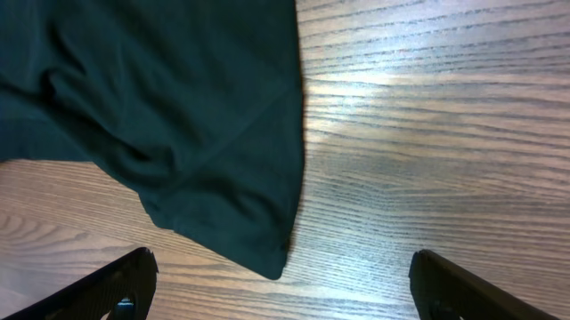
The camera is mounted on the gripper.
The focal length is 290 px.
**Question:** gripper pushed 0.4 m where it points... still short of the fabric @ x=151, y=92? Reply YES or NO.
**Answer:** NO

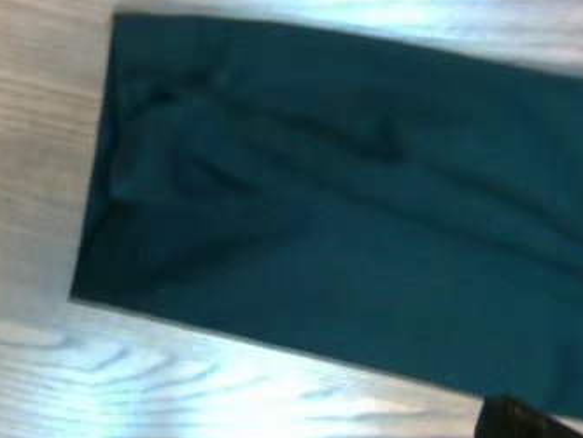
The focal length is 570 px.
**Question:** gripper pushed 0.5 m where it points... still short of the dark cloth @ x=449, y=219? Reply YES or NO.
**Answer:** NO

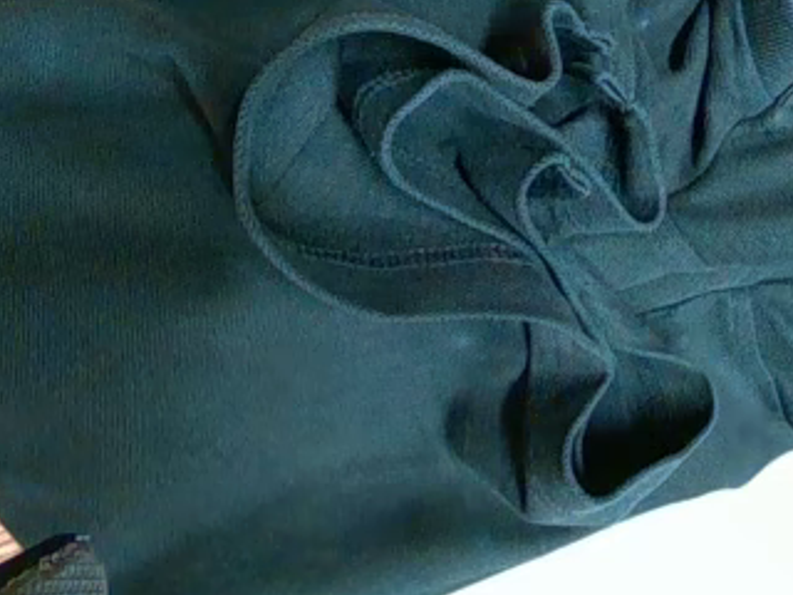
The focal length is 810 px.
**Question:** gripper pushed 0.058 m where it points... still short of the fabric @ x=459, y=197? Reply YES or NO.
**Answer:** YES

